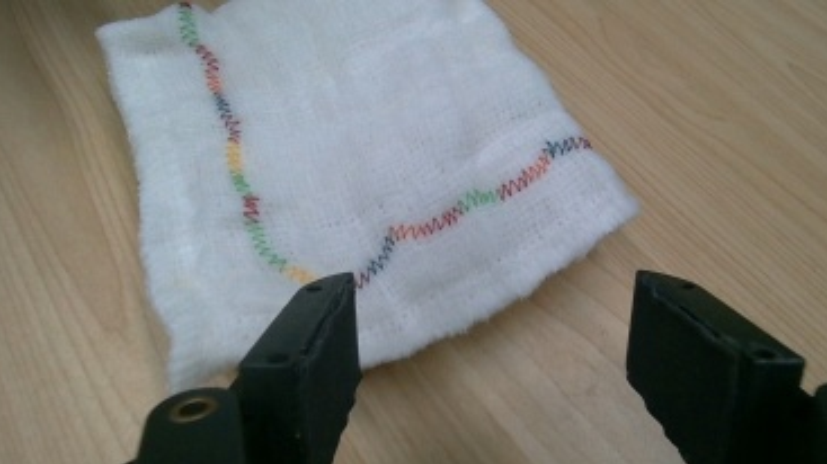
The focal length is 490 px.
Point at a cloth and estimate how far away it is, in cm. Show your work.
Location: (359, 170)
Edges: (141, 211), (577, 126)
Apparent span = √((577 − 141)² + (211 − 126)²) = 444 px
Actual span ≈ 12.9 cm
Depth = focal length × actual span ÷ apparent span = 490 × 12.9 ÷ 444 = 14.2 cm
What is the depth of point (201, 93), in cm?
15.2
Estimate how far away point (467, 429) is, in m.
0.137
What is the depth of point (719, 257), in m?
0.174
